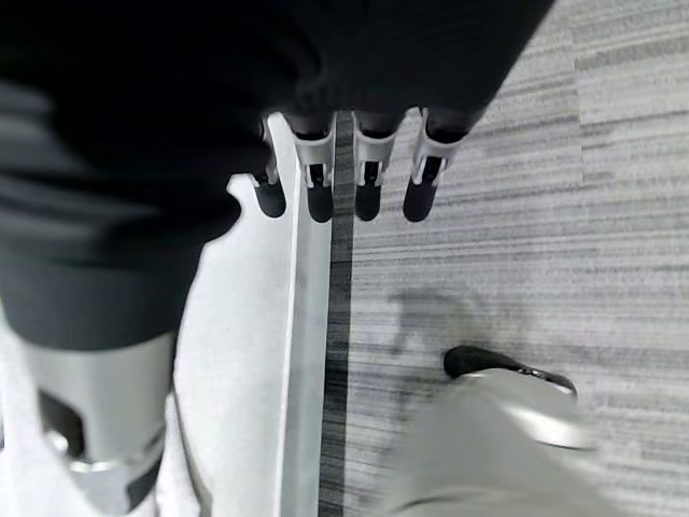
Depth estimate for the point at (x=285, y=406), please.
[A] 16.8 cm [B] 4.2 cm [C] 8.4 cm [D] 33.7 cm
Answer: D
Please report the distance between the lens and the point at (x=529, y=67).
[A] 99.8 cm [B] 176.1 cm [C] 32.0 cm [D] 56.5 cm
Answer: D
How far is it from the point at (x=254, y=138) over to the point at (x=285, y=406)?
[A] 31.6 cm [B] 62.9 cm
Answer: A
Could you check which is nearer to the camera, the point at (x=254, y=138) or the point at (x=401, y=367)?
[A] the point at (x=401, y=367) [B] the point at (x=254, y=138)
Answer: B
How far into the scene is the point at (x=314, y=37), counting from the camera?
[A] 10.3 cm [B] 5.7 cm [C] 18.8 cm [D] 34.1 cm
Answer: B
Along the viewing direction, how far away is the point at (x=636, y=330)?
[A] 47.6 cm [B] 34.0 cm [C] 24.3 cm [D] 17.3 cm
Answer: A
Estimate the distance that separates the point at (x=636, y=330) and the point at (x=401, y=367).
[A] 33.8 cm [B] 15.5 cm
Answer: A
